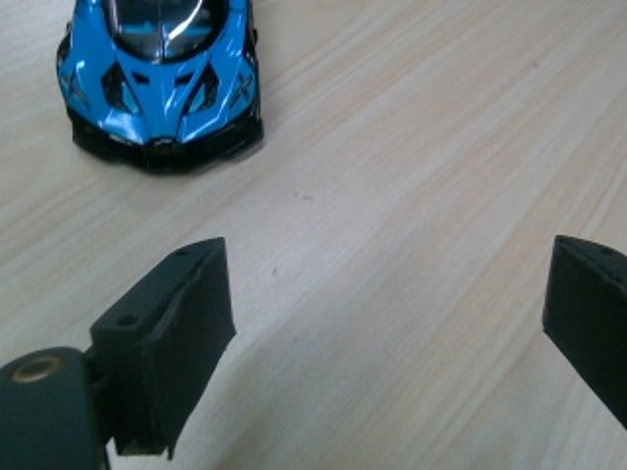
[request] How far off is the point at column 61, row 81 from whoever took this picture? Roughly is fine.
[reply] About 6 inches.
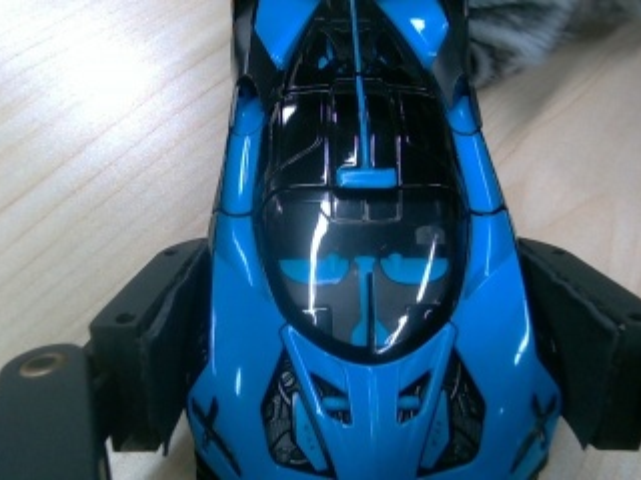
[request] How far off is the car seen at column 363, row 249 from whoever took this picture? Roughly is fine.
[reply] About 3 inches.
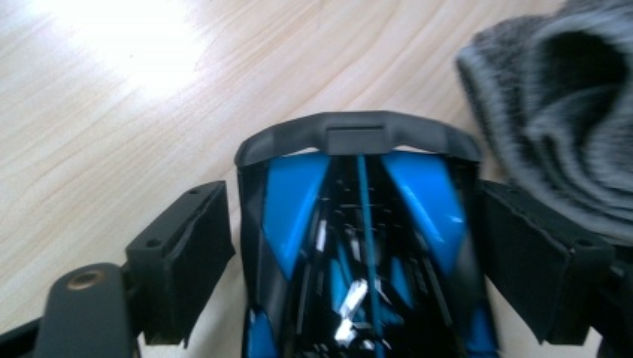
[request] How far off is the point at column 239, row 66 from whoever took this picture? Roughly is fine.
[reply] About 6 inches.
